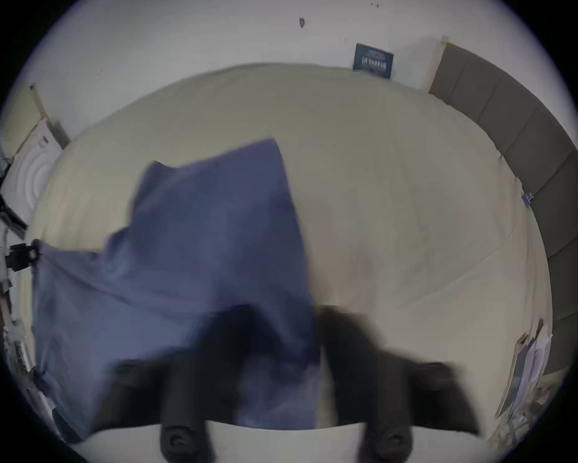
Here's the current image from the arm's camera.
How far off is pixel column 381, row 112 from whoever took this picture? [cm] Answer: approx. 23.4cm
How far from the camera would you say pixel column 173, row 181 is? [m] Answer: approx. 0.145m
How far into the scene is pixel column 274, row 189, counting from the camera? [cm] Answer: approx. 13.9cm
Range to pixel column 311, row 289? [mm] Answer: approx. 114mm
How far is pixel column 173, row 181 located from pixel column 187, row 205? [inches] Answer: approx. 1.5in
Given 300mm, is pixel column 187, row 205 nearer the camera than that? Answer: yep
